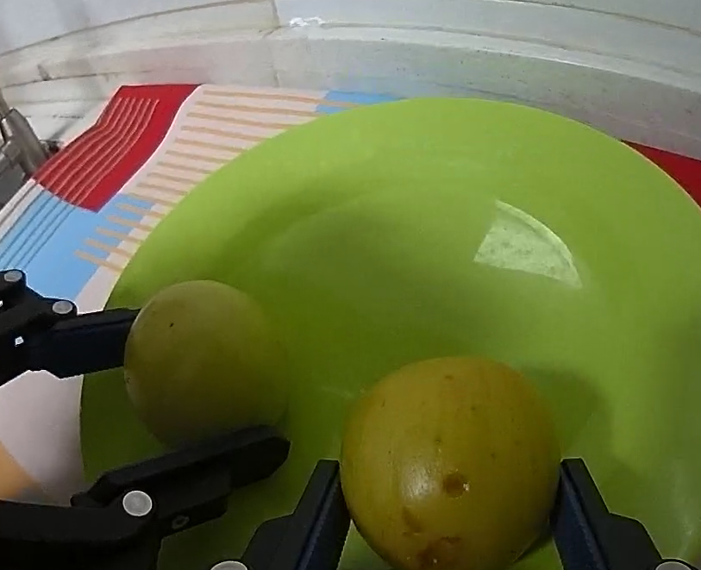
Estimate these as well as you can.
> Can you see whether the surface at <153, 159> or the surface at <691, 443> is farther from the camera?
surface at <153, 159>
> what's the gap in depth from the surface at <527, 523> to the surface at <678, 322>
Give it in mm. Number only.
43
> What is the distance between the camera and the surface at <371, 325>? Give it in mm. Number only.
175
> how far away is the surface at <253, 434> from the camera in this shot
Give it in mm. Number only.
134
